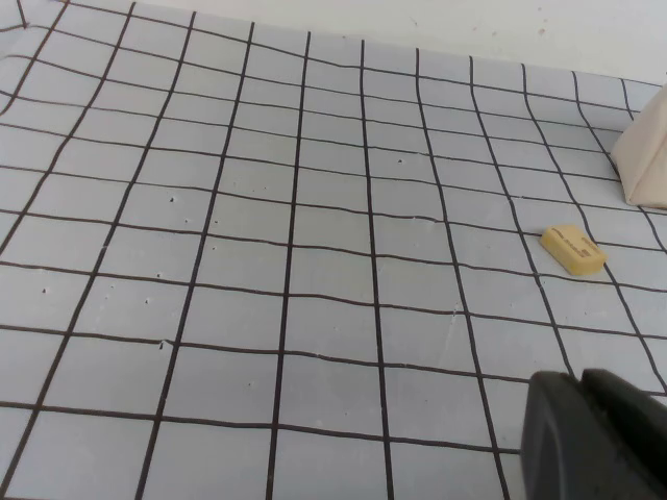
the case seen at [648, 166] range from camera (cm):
45
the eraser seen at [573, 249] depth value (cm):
41
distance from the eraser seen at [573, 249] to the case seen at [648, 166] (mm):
101
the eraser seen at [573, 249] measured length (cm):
4
